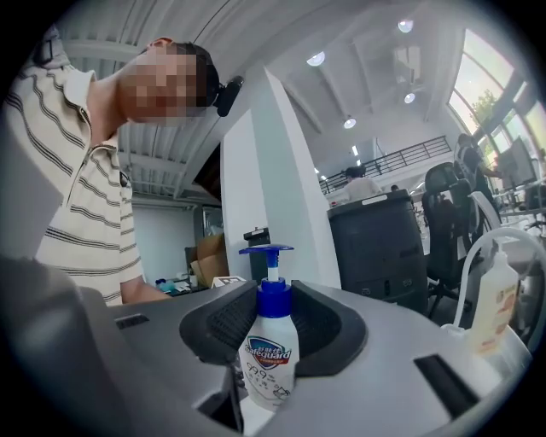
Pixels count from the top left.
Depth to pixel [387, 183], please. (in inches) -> 143.4 inches
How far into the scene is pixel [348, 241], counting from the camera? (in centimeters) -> 62.1 centimeters
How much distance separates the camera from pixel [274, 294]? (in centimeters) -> 9.6 centimeters
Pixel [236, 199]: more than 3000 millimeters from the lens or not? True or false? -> false
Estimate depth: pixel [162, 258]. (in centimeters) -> 273.4 centimeters
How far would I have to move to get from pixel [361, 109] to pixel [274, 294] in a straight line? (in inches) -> 267.5 inches
